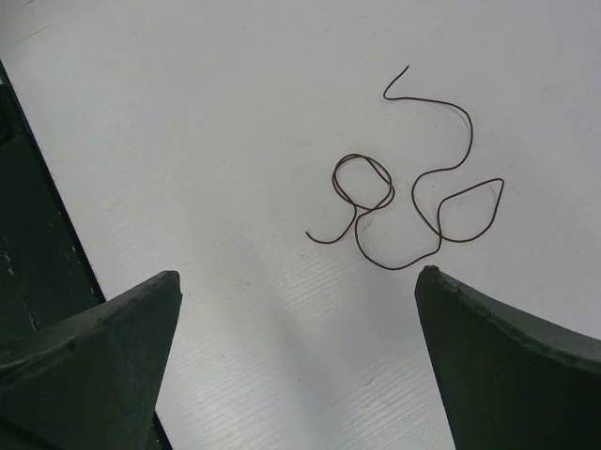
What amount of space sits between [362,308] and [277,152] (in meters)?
0.16

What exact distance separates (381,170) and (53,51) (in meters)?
0.37

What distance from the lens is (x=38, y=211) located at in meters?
0.39

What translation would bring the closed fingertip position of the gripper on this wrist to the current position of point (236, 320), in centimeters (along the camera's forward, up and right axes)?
(19.6, -6.5, -5.3)

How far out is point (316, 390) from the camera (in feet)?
1.07

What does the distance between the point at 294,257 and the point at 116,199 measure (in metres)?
0.18

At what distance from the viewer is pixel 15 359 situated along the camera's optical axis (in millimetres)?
69

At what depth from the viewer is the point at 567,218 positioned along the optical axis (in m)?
0.34

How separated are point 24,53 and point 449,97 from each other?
1.445ft

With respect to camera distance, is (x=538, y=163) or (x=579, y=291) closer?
(x=579, y=291)

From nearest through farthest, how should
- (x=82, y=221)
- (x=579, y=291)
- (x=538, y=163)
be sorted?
(x=579, y=291) → (x=538, y=163) → (x=82, y=221)

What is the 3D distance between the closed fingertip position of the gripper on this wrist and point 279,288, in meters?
0.20

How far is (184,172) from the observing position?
1.241 ft

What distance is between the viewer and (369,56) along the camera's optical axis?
15.06 inches

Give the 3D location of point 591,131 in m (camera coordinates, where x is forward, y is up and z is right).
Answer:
(0.349, 0.081, 0.253)

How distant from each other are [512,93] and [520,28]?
0.07 m

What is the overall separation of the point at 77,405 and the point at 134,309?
3.0 centimetres

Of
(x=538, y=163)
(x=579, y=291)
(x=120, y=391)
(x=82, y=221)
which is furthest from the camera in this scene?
(x=82, y=221)

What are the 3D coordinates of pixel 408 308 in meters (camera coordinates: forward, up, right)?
(0.334, -0.069, 0.089)

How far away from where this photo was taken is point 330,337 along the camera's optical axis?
0.34 meters

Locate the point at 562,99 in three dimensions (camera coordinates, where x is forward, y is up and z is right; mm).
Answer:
(357, 112, 232)

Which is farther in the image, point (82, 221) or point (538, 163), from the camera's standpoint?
point (82, 221)

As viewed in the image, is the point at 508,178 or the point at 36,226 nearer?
the point at 508,178

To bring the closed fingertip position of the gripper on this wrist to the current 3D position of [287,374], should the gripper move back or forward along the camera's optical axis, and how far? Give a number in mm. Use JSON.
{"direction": "forward", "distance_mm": 183}

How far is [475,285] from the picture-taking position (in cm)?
33.3

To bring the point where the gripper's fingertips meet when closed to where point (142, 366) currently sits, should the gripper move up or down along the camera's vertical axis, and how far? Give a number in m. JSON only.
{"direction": "down", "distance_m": 0.023}

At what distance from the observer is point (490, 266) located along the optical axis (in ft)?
1.10
